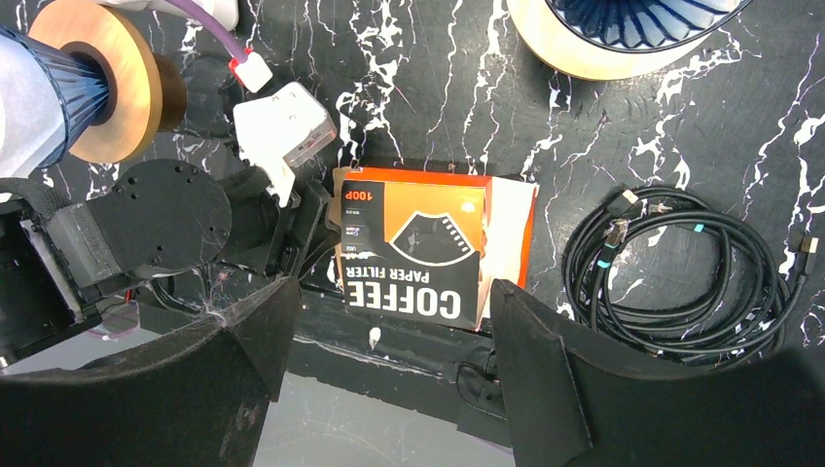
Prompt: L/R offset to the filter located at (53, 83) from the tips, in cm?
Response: 21.2 left

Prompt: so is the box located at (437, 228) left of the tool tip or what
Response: No

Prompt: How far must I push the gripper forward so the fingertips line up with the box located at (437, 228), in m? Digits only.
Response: 0.162

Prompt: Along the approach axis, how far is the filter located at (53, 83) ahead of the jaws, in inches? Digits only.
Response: 6.3

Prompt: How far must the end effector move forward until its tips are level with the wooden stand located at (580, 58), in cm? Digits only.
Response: 13.8

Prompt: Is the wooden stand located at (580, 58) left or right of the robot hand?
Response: right

